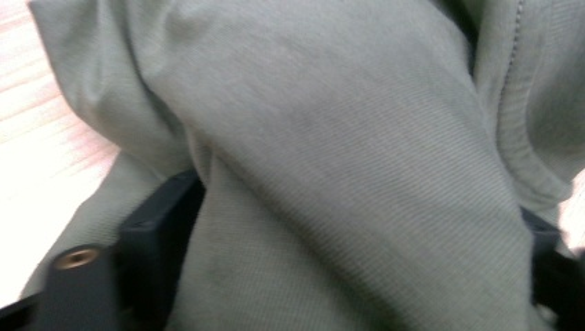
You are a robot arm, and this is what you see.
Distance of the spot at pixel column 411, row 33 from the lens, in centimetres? 6.7 centimetres.
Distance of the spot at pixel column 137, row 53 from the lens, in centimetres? 8.4 centimetres.
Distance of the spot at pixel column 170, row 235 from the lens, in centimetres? 7.3 centimetres.
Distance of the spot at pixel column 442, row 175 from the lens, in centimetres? 5.6 centimetres.
